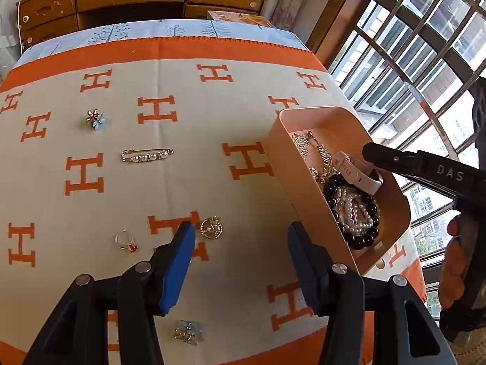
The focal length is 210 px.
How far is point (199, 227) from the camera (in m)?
0.181
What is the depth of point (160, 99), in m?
0.238
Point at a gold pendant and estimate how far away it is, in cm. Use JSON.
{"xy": [210, 227], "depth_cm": 18.3}
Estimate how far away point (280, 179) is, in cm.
22.4
